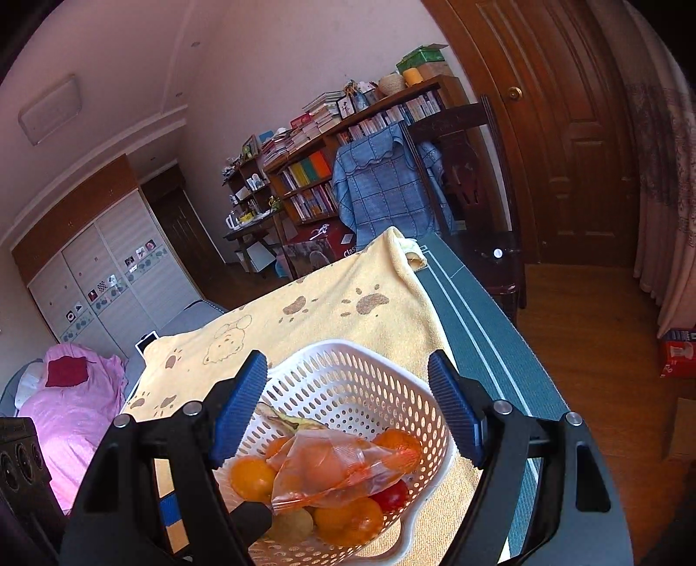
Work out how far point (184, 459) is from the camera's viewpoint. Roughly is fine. 5 centimetres.
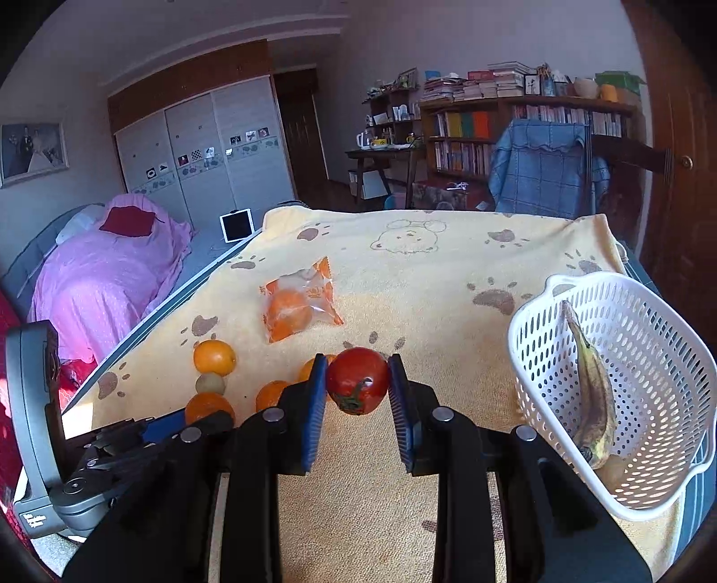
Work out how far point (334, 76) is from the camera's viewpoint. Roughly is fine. 339 centimetres.
